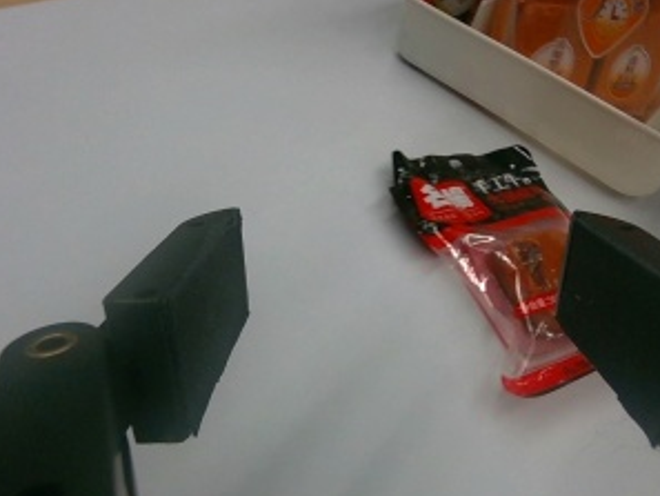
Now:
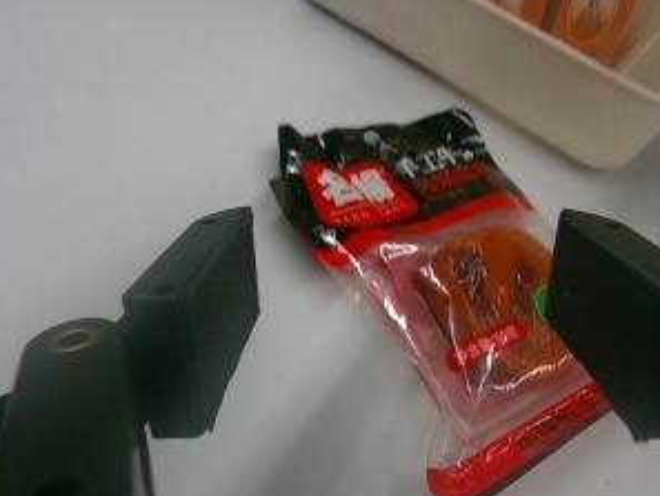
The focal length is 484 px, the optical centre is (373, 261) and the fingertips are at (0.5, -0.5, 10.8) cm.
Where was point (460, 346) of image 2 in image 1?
[524, 302]
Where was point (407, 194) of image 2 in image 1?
[483, 204]
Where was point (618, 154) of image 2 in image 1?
[646, 185]
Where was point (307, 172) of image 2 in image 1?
[413, 184]
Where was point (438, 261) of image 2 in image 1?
[508, 248]
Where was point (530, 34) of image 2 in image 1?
[573, 91]
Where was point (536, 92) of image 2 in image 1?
[581, 135]
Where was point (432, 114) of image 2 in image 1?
[499, 149]
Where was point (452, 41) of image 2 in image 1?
[516, 95]
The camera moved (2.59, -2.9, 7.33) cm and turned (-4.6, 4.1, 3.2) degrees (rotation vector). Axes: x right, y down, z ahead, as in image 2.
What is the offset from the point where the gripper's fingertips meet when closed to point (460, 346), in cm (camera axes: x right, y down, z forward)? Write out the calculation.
Match in image 1: (524, 302)
Lens distortion: small
Corrected for the turn = (524, 302) rotated by (4.6, -4.1, -3.2) degrees = (487, 255)
Disparity in y = 255 − 346 = -91 px
Pixels from centre = 255 − 261 = -6 px
Depth = (focal length × move down − pixels from centre × move ahead) / disparity = (484 × (-2.9) − (-6) × 7.33) / (-91) = (-1403.6 − (-43.98)) / (-91) = -1359.62 / (-91) = 14.9 cm
Right of the camera = (x − centre x) × depth / focal length = (460 − 373) × 14.9 / 484 = 2.7 cm
Down from the camera = (y − centre y) × depth / focal length = (346 − 261) × 14.9 / 484 = 2.6 cm
Offset = (right, down, depth) − fingertips = (2.7, 2.6, 14.9) − (0.5, -0.5, 10.8) = (2.2, 3.1, 4.1) cm
Would the fingertips close on that exact spot? no
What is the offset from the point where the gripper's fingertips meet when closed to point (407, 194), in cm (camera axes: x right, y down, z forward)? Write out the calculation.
Match in image 1: (483, 204)
Lens distortion: small
Corrected for the turn = (483, 204) rotated by (4.6, -4.1, -3.2) degrees = (444, 160)
Disparity in x = 444 − 407 = 37 px
Pixels from centre = 444 − 373 = 71 px
Depth = (focal length × move right − pixels from centre × move ahead) / disparity = (484 × 2.59 − 71 × 7.33) / 37 = (1253.56 − 520.43) / 37 = 733.13 / 37 = 19.8 cm
Right of the camera = (x − centre x) × depth / focal length = (407 − 373) × 19.8 / 484 = 1.4 cm
Down from the camera = (y − centre y) × depth / focal length = (194 − 261) × 19.8 / 484 = -2.7 cm
Offset = (right, down, depth) − fingertips = (1.4, -2.7, 19.8) − (0.5, -0.5, 10.8) = (0.9, -2.2, 9.0) cm
Would the fingertips close on that exact spot? no
